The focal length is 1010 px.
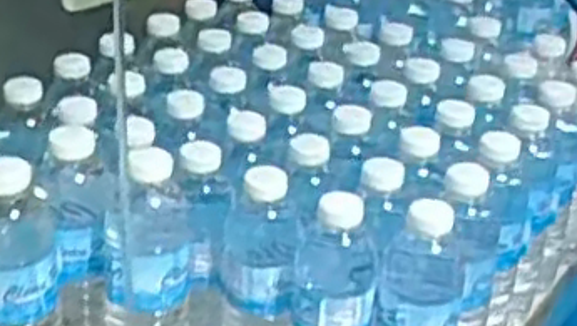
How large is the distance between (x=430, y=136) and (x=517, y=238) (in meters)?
0.11

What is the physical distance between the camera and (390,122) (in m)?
0.87

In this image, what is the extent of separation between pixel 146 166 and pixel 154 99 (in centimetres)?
25.9

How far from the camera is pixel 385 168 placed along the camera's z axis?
735mm

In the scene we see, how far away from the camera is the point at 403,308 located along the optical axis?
70.5cm

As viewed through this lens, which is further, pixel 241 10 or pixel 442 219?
pixel 241 10

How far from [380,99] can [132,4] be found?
10.73 inches

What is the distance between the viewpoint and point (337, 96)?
0.90 metres

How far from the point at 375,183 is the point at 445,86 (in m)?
0.23

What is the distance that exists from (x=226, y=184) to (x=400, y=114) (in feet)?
0.63

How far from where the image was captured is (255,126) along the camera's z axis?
0.80m

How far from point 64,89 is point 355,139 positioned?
0.857 ft

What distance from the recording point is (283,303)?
74.1cm

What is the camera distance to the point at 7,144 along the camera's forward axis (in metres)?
0.88

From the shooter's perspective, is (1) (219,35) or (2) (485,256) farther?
(1) (219,35)

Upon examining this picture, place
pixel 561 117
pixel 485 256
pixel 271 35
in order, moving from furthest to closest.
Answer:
pixel 271 35 > pixel 561 117 > pixel 485 256

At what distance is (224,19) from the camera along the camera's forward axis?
99.7 cm

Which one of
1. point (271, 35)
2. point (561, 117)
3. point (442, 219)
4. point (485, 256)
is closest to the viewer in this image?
point (442, 219)

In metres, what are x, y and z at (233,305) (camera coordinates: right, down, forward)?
(-0.042, 0.107, 0.754)

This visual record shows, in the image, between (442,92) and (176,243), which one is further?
(442,92)

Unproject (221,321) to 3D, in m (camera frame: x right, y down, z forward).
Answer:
(-0.053, 0.126, 0.792)

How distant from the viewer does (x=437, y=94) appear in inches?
36.28

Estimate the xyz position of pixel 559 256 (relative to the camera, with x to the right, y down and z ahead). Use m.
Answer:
(0.260, 0.090, 0.973)
